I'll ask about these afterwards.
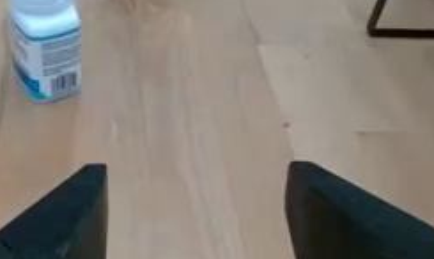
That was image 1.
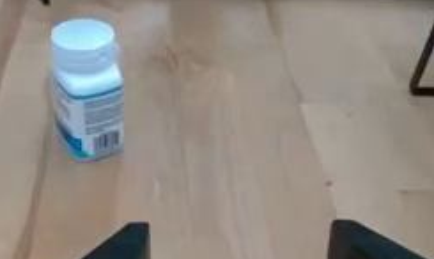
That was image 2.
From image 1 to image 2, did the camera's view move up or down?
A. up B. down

A. up

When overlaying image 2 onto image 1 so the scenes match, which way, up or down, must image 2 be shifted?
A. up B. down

A. up

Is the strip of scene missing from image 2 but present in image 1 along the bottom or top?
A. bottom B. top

A. bottom

